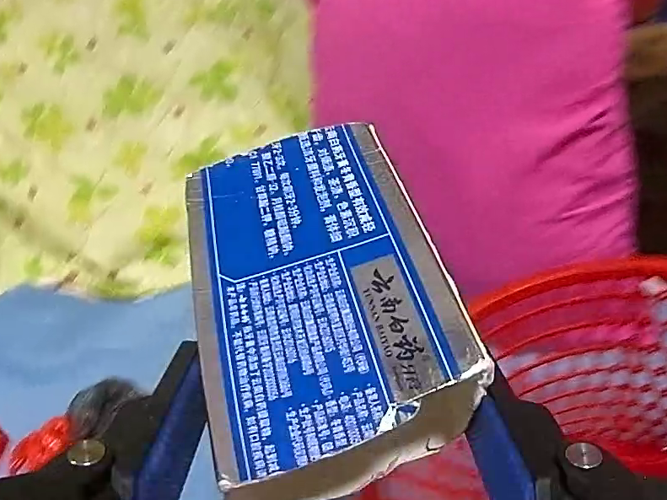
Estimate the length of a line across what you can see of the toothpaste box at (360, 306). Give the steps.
Real size ≈ 5.4 cm
Opposite edges: (197, 336), (455, 289)
Apparent size = sqrt((455 - 197)^2 + (336 - 289)^2) = 262 px
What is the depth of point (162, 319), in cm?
69.7
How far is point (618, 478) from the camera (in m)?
0.064
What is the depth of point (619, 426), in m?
0.269
